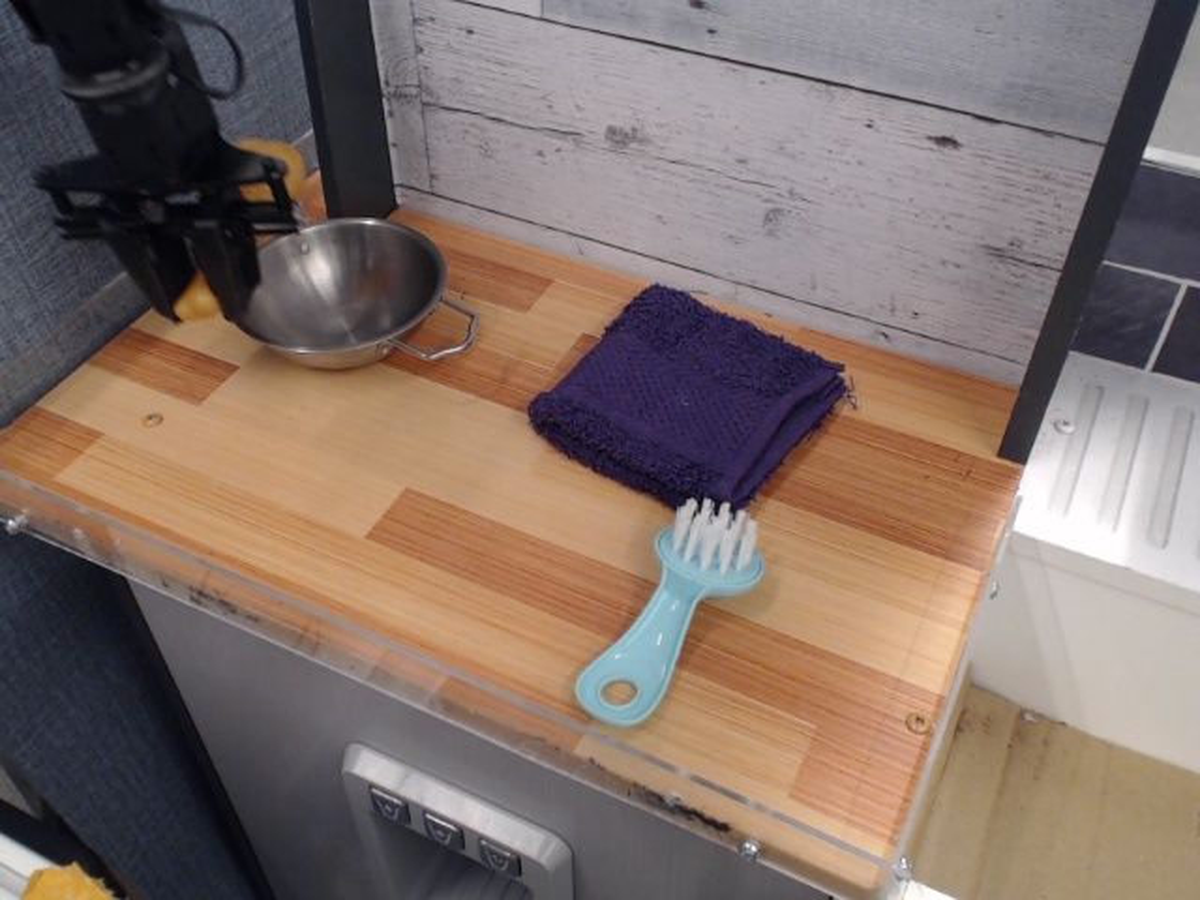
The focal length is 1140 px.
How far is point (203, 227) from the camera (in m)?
0.441
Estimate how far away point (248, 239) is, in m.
0.473
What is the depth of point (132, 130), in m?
0.415
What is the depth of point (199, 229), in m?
0.442
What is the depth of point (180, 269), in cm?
48.4
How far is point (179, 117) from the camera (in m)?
0.429
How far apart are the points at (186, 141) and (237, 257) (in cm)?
4.7
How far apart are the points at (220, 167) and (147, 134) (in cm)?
3.0
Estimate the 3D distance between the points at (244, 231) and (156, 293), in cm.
5.0
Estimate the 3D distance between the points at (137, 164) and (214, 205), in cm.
3.1
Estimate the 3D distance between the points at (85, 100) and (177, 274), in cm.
9.6
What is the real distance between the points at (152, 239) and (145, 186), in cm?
3.2
